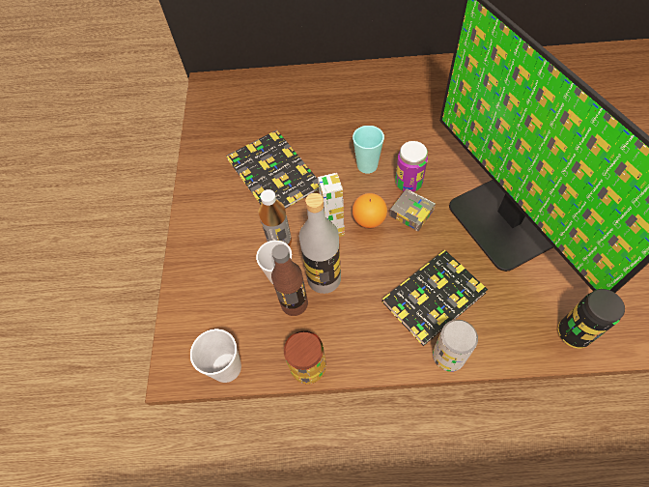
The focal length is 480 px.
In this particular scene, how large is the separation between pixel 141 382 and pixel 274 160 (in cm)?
91.0

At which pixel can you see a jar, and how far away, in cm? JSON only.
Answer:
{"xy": [591, 318], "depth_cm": 86.6}

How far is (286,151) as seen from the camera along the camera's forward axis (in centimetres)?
126.4

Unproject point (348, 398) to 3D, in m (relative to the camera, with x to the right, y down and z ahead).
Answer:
(0.076, 0.500, 1.555)

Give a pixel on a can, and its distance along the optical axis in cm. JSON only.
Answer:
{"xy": [305, 357], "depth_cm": 88.3}

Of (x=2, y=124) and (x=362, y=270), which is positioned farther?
(x=2, y=124)

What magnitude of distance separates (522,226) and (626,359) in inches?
13.53

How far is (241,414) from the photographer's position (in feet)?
5.082

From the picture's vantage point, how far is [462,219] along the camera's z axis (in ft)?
3.707

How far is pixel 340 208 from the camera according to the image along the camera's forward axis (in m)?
1.035

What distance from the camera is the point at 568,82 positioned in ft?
2.521

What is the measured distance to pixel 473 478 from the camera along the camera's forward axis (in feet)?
4.653

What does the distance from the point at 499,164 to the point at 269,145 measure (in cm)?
58.3

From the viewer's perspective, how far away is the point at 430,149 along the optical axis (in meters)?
1.255

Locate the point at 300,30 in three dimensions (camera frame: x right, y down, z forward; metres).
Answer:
(-0.066, -0.595, 1.349)

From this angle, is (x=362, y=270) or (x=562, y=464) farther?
(x=562, y=464)

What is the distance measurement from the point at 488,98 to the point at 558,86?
7.52 inches

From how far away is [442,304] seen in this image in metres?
1.016

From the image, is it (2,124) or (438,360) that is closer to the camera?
(438,360)

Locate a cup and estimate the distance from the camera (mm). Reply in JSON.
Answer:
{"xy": [368, 139], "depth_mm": 1199}

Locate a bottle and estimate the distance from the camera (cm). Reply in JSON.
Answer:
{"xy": [273, 218], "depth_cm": 101.3}
